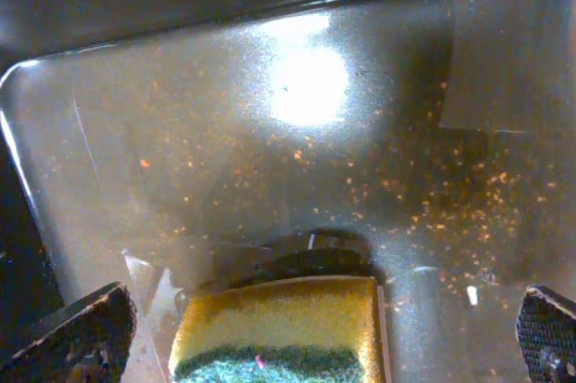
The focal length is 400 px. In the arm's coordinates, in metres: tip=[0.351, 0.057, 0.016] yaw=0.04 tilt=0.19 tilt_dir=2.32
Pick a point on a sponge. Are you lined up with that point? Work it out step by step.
Sponge: pixel (278, 332)
Where the gripper would land: (330, 271)
Offset right in the image ≈ -0.010 m
Offset up in the image ≈ -0.009 m
Image right, in the arm's axes = (cos(yaw), sin(yaw)) = (cos(0.04), sin(0.04)) = (0.999, 0.040)
Image up, in the arm's axes = (-sin(yaw), cos(yaw)) = (-0.040, 0.999)
Move = offset right · image right + offset up · image up = -0.010 · (0.999, 0.040) + (-0.009) · (-0.040, 0.999) = (-0.010, -0.009) m
Target = tip + move = (0.351, 0.057) + (-0.010, -0.009) = (0.341, 0.048) m
Distance to move = √((-0.010)² + (-0.009)²) = 0.013 m
Lined up (within 0.02 m)? 0.013 < 0.02, so yes
